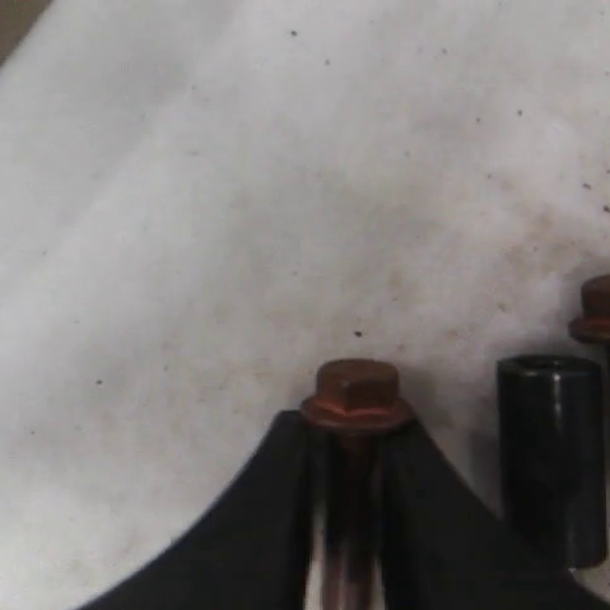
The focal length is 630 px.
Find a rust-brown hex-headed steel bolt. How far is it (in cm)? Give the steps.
Pixel: (354, 404)
Edge pixels: (351, 360), (373, 568)
Size in pixels = √((373 − 351)² + (568 − 360)²) = 209 px
Actual size ≈ 3.8 cm
Depth = focal length × actual size / size in pixels = 630 × 3.8 / 209 = 11.5 cm
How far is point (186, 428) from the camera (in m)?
0.122
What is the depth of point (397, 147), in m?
0.119
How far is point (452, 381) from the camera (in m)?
0.121
